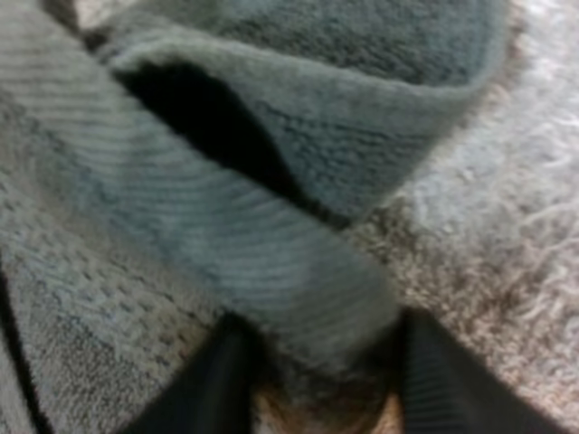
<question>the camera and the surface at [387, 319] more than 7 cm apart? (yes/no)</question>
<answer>yes</answer>
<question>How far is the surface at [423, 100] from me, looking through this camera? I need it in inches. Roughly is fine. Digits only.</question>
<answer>4</answer>
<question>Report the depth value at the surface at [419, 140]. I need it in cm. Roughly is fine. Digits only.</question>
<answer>11</answer>
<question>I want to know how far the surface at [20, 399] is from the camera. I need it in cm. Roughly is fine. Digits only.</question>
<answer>16</answer>
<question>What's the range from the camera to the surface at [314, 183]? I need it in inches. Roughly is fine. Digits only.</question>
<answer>5</answer>
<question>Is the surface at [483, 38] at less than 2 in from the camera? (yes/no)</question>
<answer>no</answer>
